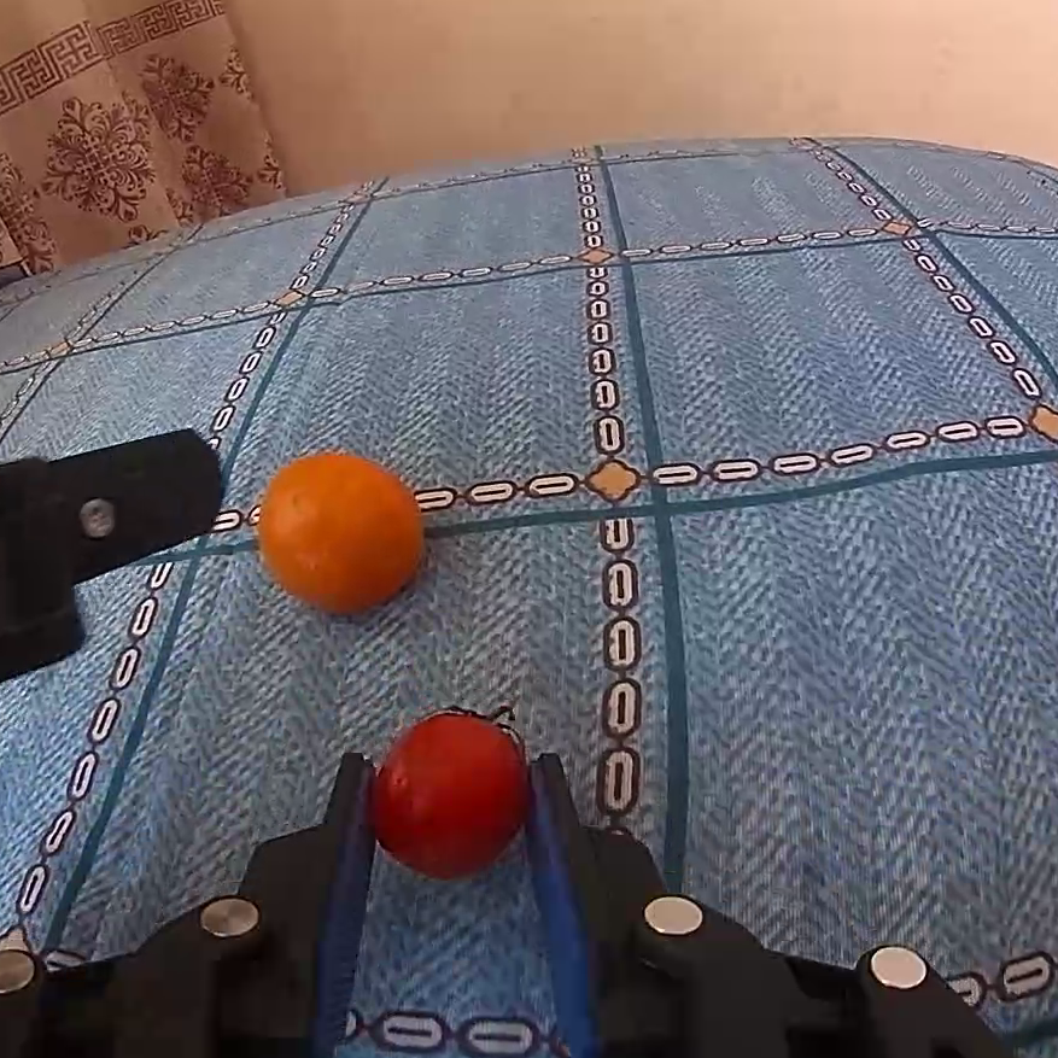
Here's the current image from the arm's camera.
| the red fruit at (449, 790) aperture needed | 2.3 centimetres |
| the big orange fruit at (342, 535) width | 4.0 centimetres |
| the red fruit at (449, 790) z distance from camera | 10.9 centimetres |
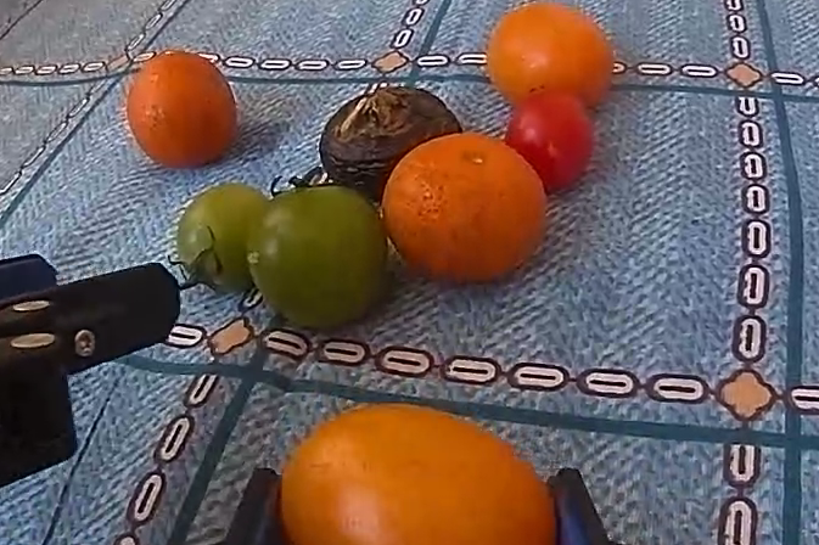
| the green fruit at (320, 239) aperture needed | 3.3 centimetres |
| the green fruit at (320, 239) z distance from camera | 17.2 centimetres |
